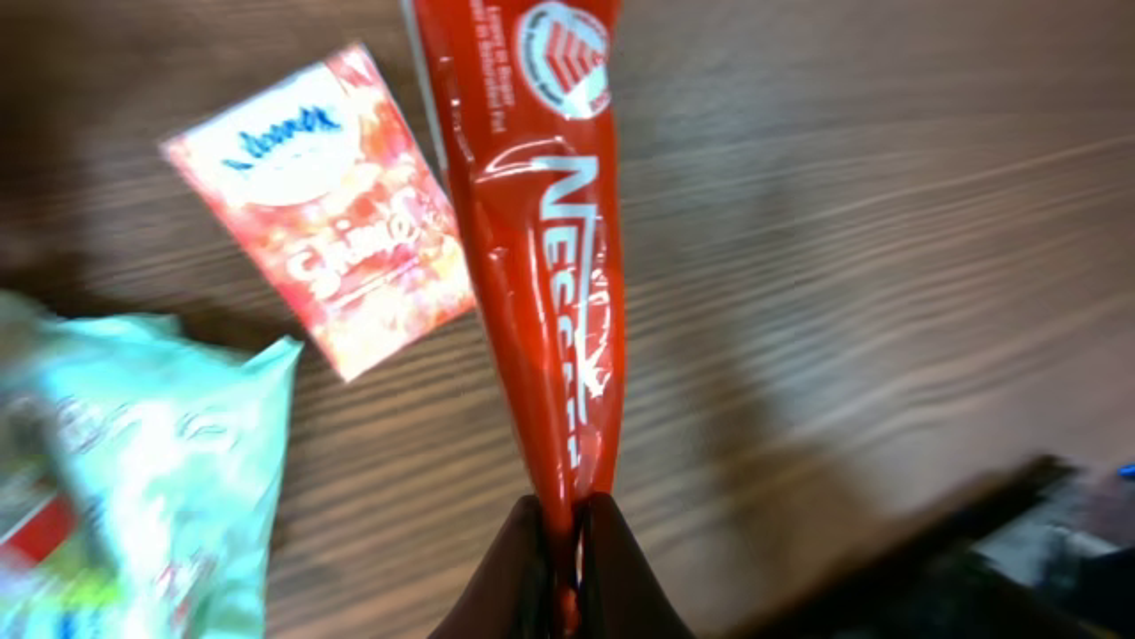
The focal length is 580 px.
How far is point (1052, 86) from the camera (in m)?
0.294
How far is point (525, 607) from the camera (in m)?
0.061
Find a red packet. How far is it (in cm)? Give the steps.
Position in the image: (305, 167)
Endpoints: (261, 94), (399, 349)
Size in the image = √((399 − 261)² + (349 − 94)²) = 290 px
Actual size ≈ 7.1 cm
Depth = focal length × actual size ÷ size in the image = 580 × 7.1 ÷ 290 = 14.2 cm
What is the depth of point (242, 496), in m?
0.156
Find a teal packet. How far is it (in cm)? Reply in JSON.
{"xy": [144, 410], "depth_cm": 13.9}
